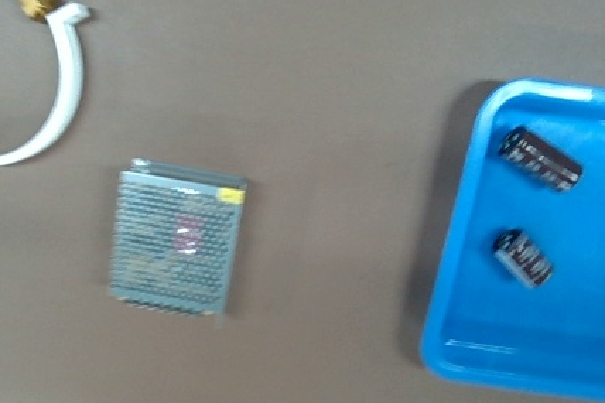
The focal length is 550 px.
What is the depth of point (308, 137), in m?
0.469
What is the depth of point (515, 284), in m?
0.499
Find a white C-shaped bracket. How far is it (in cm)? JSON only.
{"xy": [69, 14], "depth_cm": 42.5}
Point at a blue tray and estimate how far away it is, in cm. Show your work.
Location: (566, 337)
Edges: (556, 394), (595, 88)
Apparent span = √((595 - 556)² + (394 - 88)²) = 308 px
Real span ≈ 26.6 cm
Depth = focal length × real span / apparent span = 550 × 26.6 / 308 = 47.5 cm
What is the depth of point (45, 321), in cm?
52.3
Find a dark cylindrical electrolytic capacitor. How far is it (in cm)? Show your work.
Location: (532, 153)
Edges: (507, 138), (576, 181)
Apparent span = √((576 - 507)² + (181 - 138)²) = 81 px
Real span ≈ 6.5 cm
Depth = focal length × real span / apparent span = 550 × 6.5 / 81 = 44.1 cm
